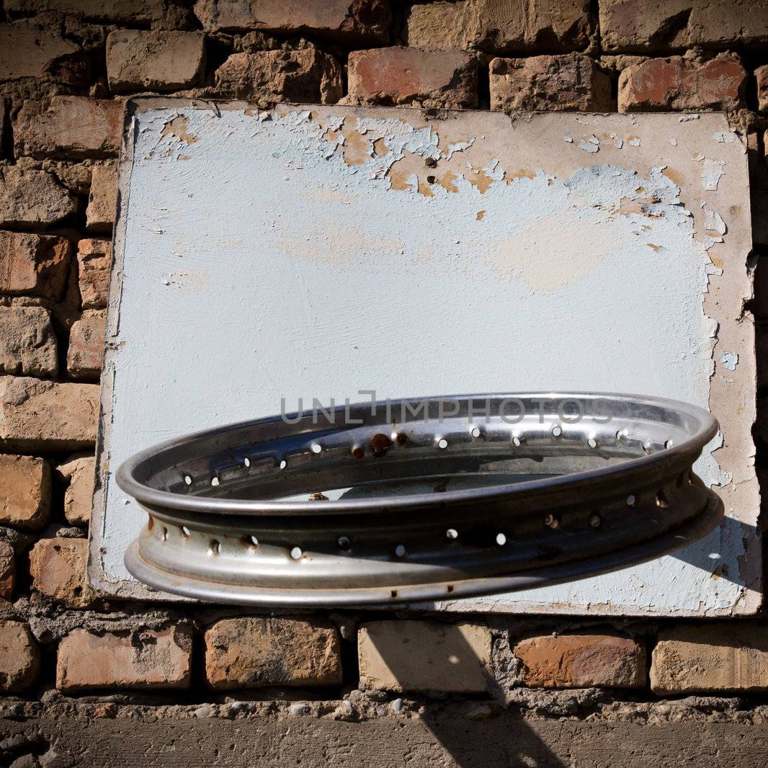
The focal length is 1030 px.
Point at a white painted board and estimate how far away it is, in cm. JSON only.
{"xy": [435, 293], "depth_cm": 108.2}
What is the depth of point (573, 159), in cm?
108.6
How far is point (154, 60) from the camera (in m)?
1.137
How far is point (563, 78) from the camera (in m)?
1.122
